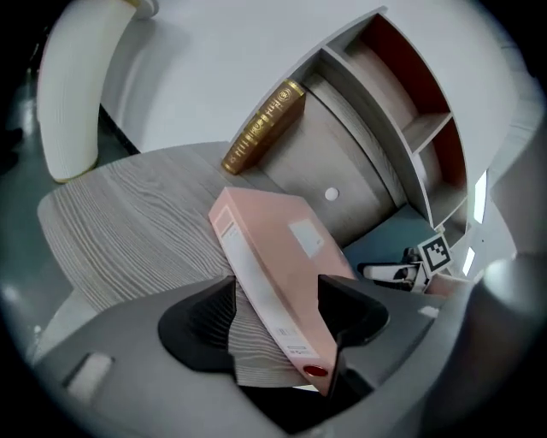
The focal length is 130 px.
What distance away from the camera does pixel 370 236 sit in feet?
1.367

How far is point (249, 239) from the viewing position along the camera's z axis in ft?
0.435

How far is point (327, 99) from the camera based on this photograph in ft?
0.890

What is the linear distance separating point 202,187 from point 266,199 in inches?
4.20

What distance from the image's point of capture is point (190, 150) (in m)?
0.227

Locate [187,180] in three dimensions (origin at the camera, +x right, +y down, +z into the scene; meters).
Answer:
(-0.137, -0.054, 0.178)

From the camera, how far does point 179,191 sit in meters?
0.157

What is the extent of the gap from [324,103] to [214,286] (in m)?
0.458

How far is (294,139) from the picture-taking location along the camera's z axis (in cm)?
35.9

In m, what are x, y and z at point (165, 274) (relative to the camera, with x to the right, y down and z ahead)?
(-0.102, 0.056, 0.093)

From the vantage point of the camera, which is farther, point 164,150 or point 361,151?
point 361,151

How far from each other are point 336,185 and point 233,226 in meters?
0.386

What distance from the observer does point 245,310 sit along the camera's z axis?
0.407ft

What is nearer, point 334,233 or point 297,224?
point 297,224

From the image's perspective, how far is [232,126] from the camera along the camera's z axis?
0.357 meters

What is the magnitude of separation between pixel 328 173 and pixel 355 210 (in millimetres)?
181

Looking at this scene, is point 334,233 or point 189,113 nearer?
point 189,113
